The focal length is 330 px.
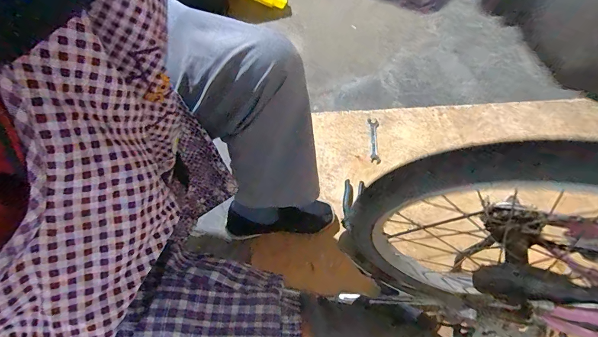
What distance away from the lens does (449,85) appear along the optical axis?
43.62 inches

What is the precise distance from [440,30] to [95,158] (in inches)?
54.57

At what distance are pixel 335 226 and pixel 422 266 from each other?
281 mm

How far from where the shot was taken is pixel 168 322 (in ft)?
0.881

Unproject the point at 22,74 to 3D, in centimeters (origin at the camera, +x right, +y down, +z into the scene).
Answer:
(-12.8, -4.4, 15.1)

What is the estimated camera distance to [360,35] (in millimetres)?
1306

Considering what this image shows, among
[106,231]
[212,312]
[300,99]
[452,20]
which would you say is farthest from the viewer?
[452,20]

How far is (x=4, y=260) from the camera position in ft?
0.561

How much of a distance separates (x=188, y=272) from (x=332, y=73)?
947 mm

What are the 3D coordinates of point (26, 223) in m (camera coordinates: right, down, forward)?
(-0.140, 0.028, 0.168)

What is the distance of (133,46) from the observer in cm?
22.3

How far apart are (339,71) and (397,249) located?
75.2 cm

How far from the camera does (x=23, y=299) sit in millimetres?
181

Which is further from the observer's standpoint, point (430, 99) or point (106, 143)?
point (430, 99)

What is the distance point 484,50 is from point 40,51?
138.4 centimetres

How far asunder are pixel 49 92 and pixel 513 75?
1.352 m

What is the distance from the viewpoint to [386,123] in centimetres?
99.9

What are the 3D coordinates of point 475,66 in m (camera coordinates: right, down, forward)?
(0.638, -0.367, 1.180)

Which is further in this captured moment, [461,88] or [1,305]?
[461,88]

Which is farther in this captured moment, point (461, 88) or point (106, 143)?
point (461, 88)

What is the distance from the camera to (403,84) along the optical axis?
111.2 centimetres

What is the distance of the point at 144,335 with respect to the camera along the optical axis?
26.6 cm

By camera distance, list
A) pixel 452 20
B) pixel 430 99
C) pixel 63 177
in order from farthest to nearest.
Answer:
pixel 452 20 > pixel 430 99 > pixel 63 177
